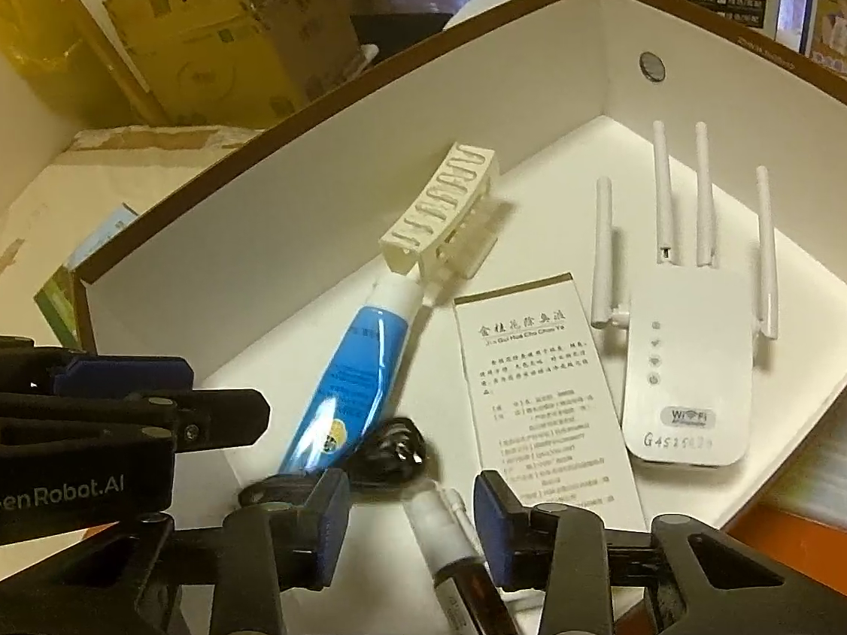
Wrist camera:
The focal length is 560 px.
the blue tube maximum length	11.1 cm
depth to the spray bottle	22.6 cm
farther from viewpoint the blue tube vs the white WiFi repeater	the blue tube
